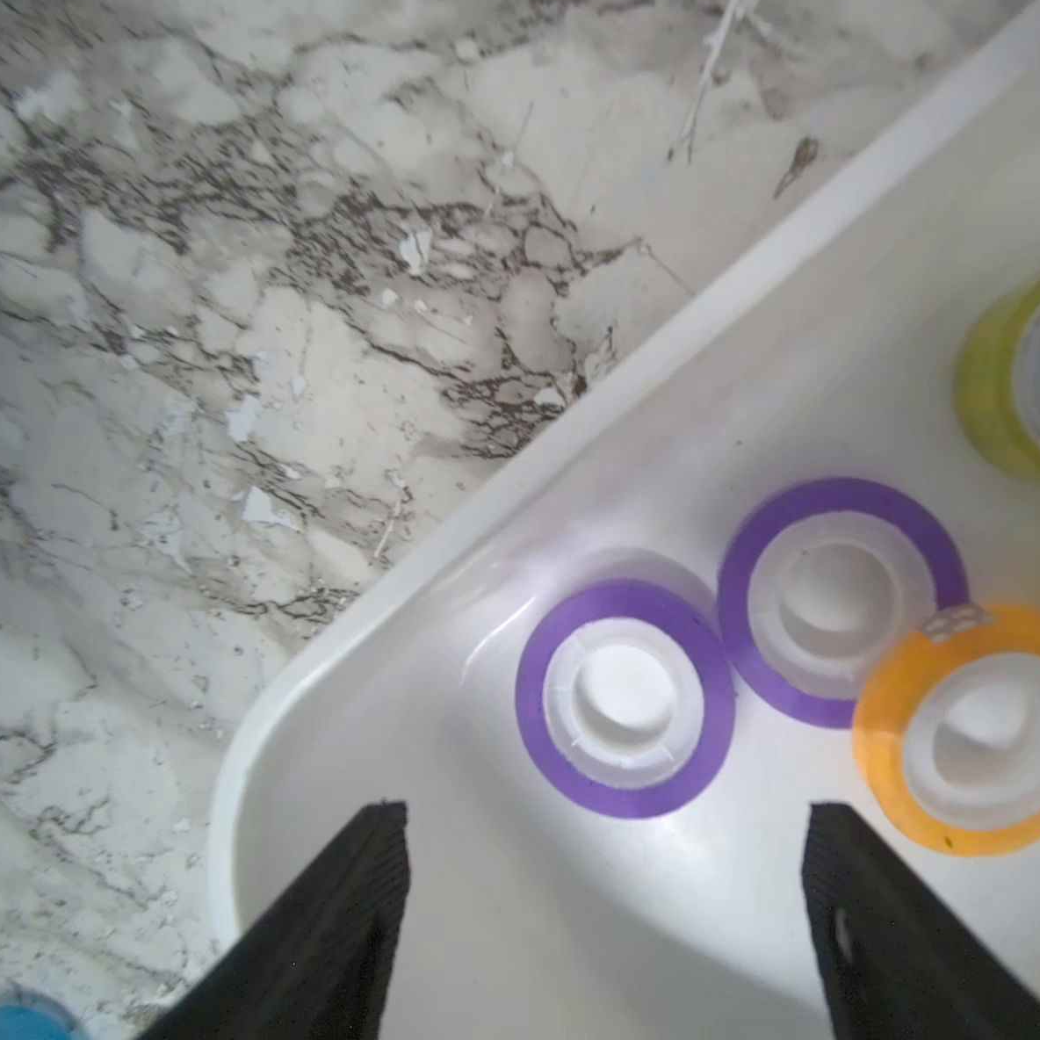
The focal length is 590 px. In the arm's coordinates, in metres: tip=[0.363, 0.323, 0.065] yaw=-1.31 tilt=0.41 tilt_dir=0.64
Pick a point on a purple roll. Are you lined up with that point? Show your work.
Purple roll: at (623, 598)
Spot straight below the gripper: (626, 708)
Error right in the picture ~ 0.000 m
Error up in the picture ~ 0.027 m
Picture right, in the arm's axes = (cos(yaw), sin(yaw)) = (cos(-1.31), sin(-1.31)) = (0.258, -0.966)
Picture up, in the arm's axes = (-sin(yaw), cos(yaw)) = (0.966, 0.258)
Move = error right * picture right + error up * picture up = 0.000 * (0.258, -0.966) + 0.027 * (0.966, 0.258) = (0.026, 0.007) m
New position = tip + move = (0.363, 0.323) + (0.026, 0.007) = (0.389, 0.330) m
Length of the move = sqrt(0.026**2 + 0.007**2) = 0.027 m
Lined up (within 0.02 m)? 0.027 >= 0.02, so no
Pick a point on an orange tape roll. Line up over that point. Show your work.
Orange tape roll: at (992, 704)
Spot straight below the gripper: (626, 708)
Error right in the picture ~ 0.081 m
Error up in the picture ~ 0.008 m
Picture right, in the arm's axes = (cos(yaw), sin(yaw)) = (cos(-1.31), sin(-1.31)) = (0.258, -0.966)
Picture up, in the arm's axes = (-sin(yaw), cos(yaw)) = (0.966, 0.258)
Move = error right * picture right + error up * picture up = 0.081 * (0.258, -0.966) + 0.008 * (0.966, 0.258) = (0.029, -0.076) m
New position = tip + move = (0.363, 0.323) + (0.029, -0.076) = (0.392, 0.247) m
Length of the move = sqrt(0.029**2 + (-0.076)**2) = 0.081 m
Lined up before the move (within 0.02 m)? 0.081 >= 0.02, so no
